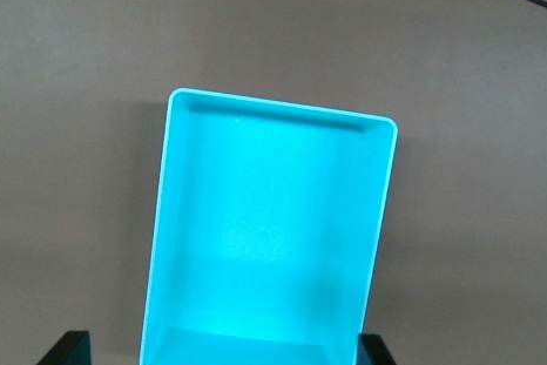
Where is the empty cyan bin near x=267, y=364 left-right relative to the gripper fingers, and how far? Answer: Should be 1.0 inches to the right.
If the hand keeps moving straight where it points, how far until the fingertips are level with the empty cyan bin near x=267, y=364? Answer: Something like 14.0 inches.
